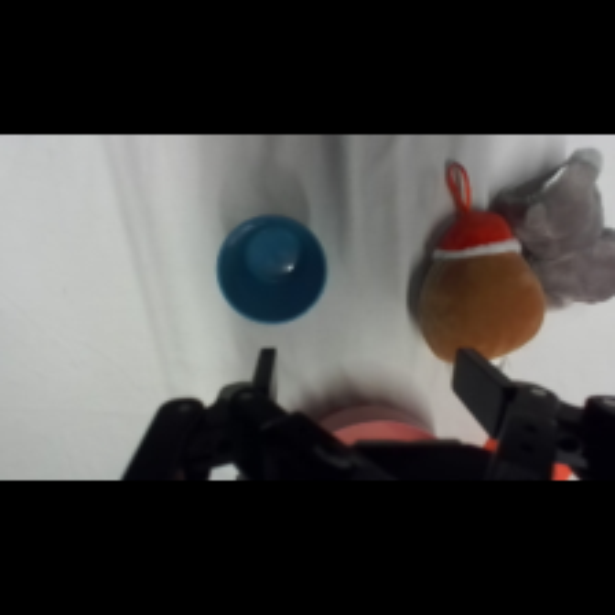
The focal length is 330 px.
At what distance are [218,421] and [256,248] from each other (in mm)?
225

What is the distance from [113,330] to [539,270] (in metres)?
0.403

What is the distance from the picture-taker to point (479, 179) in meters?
0.303

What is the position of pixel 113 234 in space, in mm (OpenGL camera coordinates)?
(-175, 70, -299)

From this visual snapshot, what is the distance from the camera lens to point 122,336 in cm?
32.6

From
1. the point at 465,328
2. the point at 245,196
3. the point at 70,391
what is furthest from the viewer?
the point at 70,391

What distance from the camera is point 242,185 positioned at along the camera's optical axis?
294mm

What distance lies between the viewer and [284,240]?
12.07 inches

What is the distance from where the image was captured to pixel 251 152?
0.286 metres

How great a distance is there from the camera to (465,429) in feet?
1.250

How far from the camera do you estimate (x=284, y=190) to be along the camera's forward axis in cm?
29.7

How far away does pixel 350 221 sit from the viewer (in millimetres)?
307

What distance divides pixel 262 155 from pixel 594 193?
0.270 metres

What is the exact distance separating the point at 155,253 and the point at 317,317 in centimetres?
16.3

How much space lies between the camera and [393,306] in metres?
0.333

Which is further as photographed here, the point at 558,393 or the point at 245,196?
the point at 558,393

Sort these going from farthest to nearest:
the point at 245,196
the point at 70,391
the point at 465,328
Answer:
the point at 70,391, the point at 245,196, the point at 465,328

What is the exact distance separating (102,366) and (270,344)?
0.170m

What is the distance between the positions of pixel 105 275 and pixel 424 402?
1.145 feet

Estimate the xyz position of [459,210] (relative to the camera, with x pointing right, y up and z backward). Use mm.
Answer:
(139, 94, -306)

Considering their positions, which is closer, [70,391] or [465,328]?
[465,328]

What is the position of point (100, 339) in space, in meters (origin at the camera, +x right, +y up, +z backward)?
(-0.205, -0.027, -0.326)

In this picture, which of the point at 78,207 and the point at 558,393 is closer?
the point at 78,207
